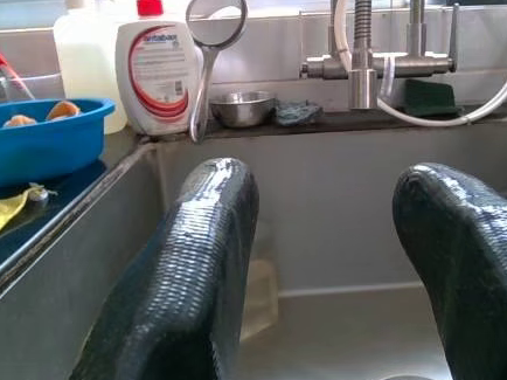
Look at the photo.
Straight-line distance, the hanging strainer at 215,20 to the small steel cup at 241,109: 11.3 centimetres.
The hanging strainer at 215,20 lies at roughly 56.5 centimetres from the camera.
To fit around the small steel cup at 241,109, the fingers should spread 7.7 centimetres.
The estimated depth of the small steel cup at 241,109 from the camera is 55.2 centimetres.
